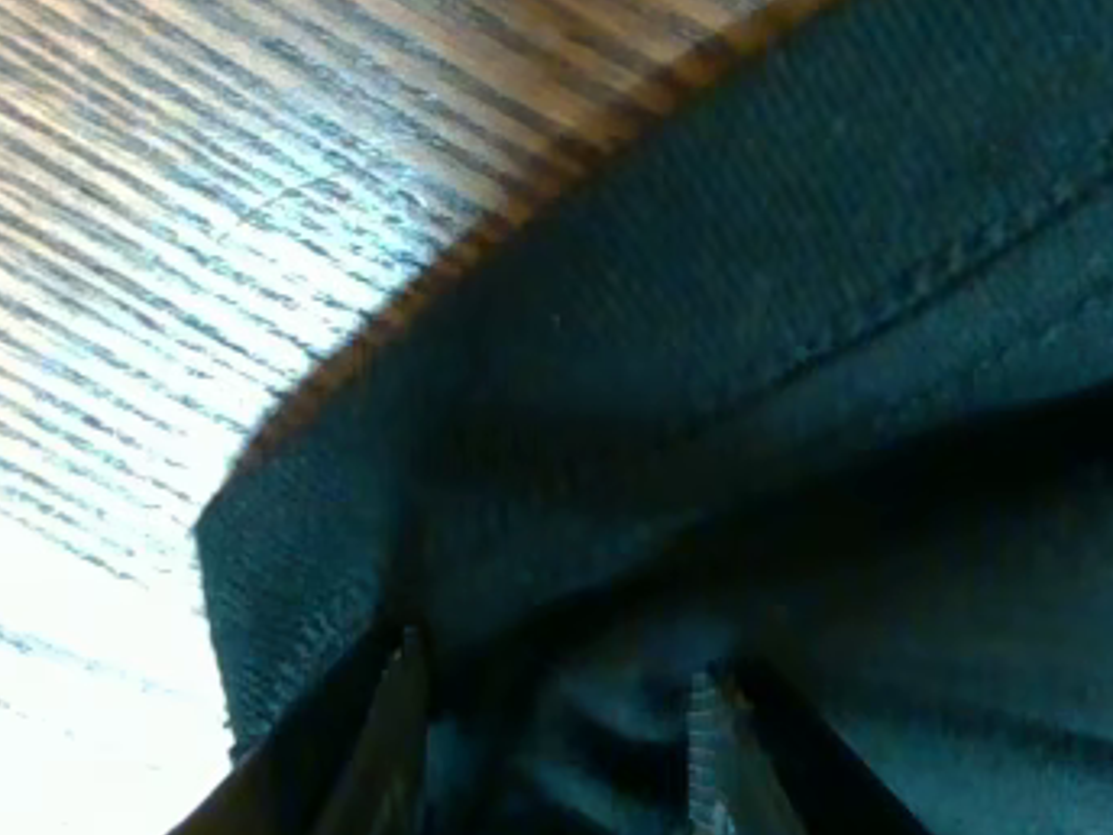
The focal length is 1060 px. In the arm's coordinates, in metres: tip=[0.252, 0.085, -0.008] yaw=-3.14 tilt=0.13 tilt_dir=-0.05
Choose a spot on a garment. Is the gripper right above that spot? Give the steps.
Garment: at (1017, 393)
Spot straight below the gripper: (553, 674)
Error right in the picture ≈ 0.035 m
Error up in the picture ≈ 0.032 m
Picture right, in the arm's axes = (cos(yaw), sin(yaw)) = (cos(-3.14), sin(-3.14)) = (-1.000, -0.002)
Picture up, in the arm's axes = (-sin(yaw), cos(yaw)) = (0.002, -1.000)
Move = error right × picture right + error up × picture up = 0.035 × (-1.000, -0.002) + 0.032 × (0.002, -1.000) = (-0.035, -0.032) m
Target = tip + move = (0.252, 0.085) + (-0.035, -0.032) = (0.217, 0.053) m
Distance to move = √((-0.035)² + (-0.032)²) = 0.047 m
Lined up (within 0.02 m)? 0.047 ≥ 0.02, so no
